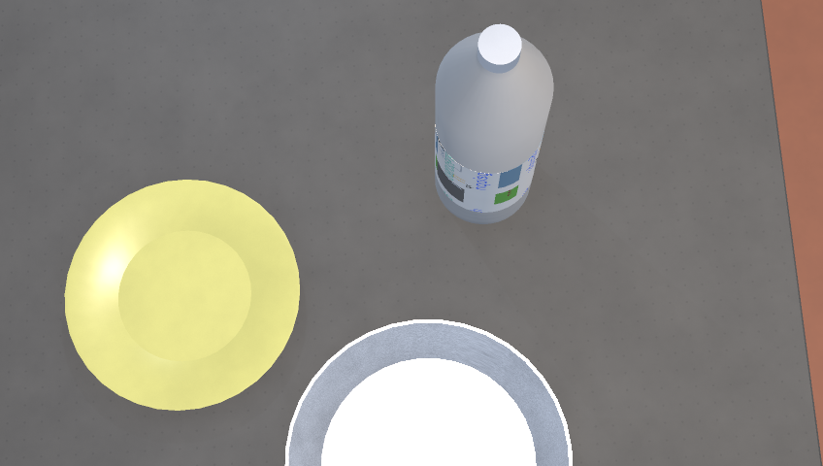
<question>The bottle at x=489, y=123 is how far from the camera? (in inches)</question>
<answer>Somewhere near 37.1 inches.</answer>
<question>The plate at x=181, y=294 is how far from the camera? (in inches)</question>
<answer>Somewhere near 45.8 inches.</answer>
<question>Point x=454, y=56 is how far from the camera? (in inches)</question>
<answer>Somewhere near 37.5 inches.</answer>
<question>Point x=231, y=329 is how far from the camera? (in inches)</question>
<answer>Somewhere near 45.5 inches.</answer>
<question>Point x=574, y=313 is how far from the camera? (in inches)</question>
<answer>Somewhere near 45.6 inches.</answer>
<question>Point x=115, y=269 is how far from the camera? (in inches)</question>
<answer>Somewhere near 46.0 inches.</answer>
<question>Checking: how far is point x=691, y=177 from my camera right now? (in inches)</question>
<answer>Its depth is about 46.8 inches.</answer>
